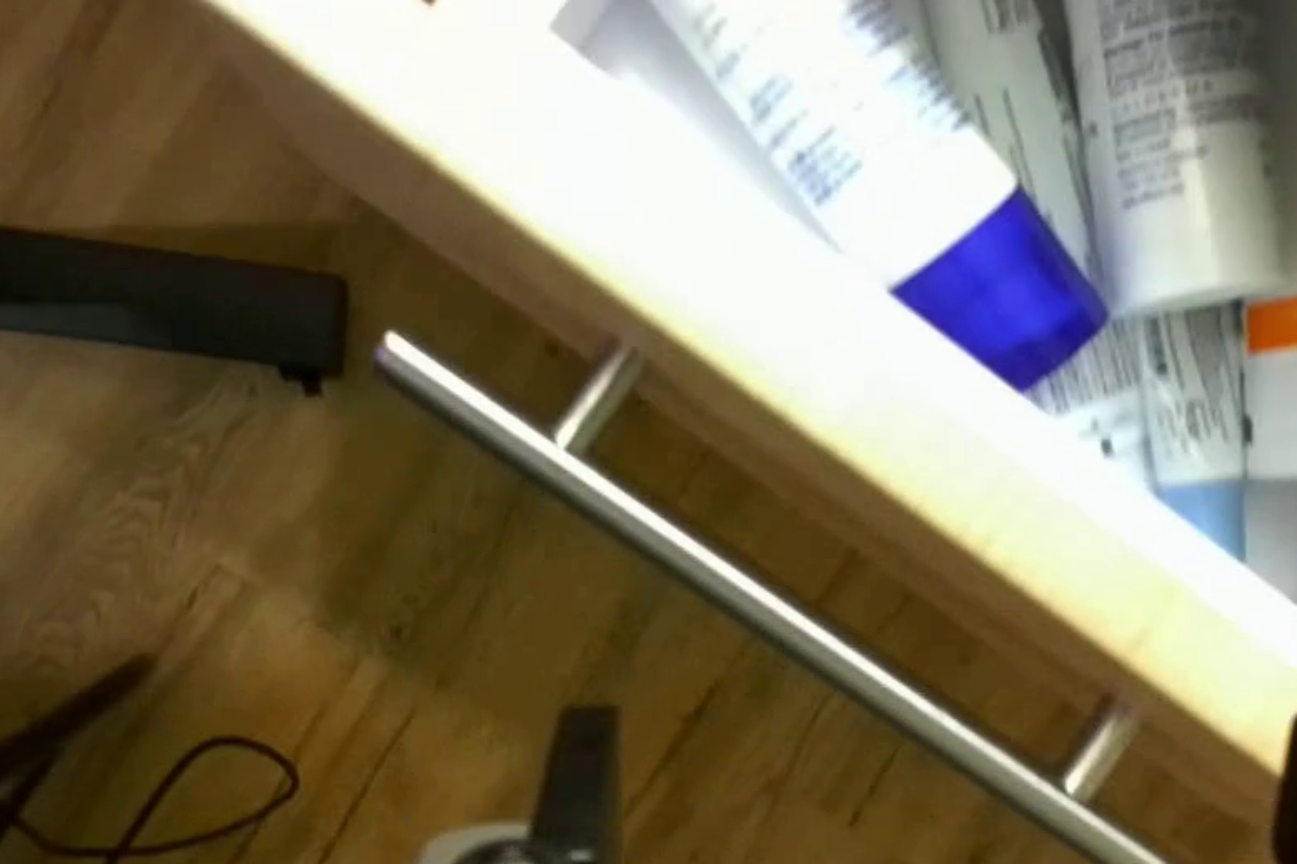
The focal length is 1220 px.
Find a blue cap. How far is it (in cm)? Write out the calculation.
Pixel: (1006, 297)
Endpoints: (956, 239), (1060, 365)
Apparent size = √((1060 - 956)² + (365 - 239)²) = 163 px
Real size ≈ 3.5 cm
Depth = focal length · real size / apparent size = 1220 · 3.5 / 163 = 26.2 cm
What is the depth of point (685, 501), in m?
0.98
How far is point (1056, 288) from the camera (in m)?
0.26
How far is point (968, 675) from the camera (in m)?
1.04
